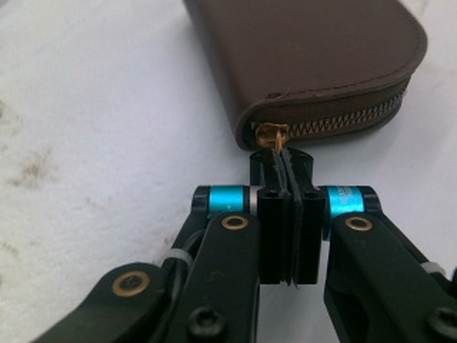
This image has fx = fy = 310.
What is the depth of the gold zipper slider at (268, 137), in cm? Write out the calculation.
True size: about 1.0 cm
Edge pixels: (256, 137), (287, 137)
Apparent size = 287 - 256 = 31 px
Depth = focal length * true size / apparent size = 310 * 1.0 / 31 = 10.0 cm
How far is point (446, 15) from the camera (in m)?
0.18
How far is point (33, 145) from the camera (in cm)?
13.3
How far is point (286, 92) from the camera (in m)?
0.10
